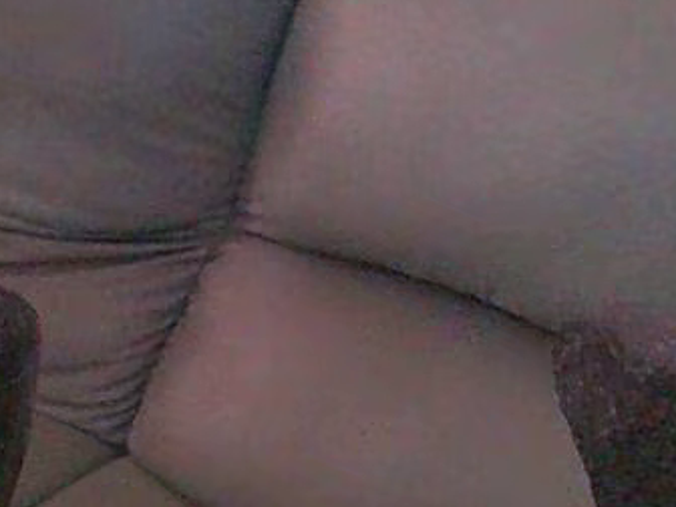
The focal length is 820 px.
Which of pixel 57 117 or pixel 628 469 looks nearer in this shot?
pixel 628 469

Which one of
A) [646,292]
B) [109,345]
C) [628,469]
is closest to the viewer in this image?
[628,469]

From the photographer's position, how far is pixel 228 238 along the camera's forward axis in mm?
795

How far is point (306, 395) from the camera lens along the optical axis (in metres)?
0.702

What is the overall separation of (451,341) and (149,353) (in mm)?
293

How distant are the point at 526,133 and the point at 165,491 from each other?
17.31 inches

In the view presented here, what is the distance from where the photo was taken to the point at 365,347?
70.5 centimetres

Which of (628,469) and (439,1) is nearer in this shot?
(628,469)

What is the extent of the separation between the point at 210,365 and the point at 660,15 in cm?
45.6

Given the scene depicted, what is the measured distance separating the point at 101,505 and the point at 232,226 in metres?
0.289

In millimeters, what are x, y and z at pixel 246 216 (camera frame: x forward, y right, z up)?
(787, -89, 36)

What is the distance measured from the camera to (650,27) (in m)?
0.607

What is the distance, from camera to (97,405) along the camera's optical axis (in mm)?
769

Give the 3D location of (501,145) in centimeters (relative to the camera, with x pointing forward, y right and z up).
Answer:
(64.0, 12.1, 8.1)

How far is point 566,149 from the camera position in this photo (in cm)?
62.4

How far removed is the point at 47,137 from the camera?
76.2 cm

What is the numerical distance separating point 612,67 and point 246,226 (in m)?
0.349

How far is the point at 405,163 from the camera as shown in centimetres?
67.6

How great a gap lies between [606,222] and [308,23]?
0.975ft

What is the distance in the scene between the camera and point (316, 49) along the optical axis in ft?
2.334

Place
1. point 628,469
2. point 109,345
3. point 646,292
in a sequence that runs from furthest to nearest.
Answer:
1. point 109,345
2. point 646,292
3. point 628,469

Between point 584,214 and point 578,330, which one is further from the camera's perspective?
point 584,214

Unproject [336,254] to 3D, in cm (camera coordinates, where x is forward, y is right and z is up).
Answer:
(74.8, -0.2, -0.1)
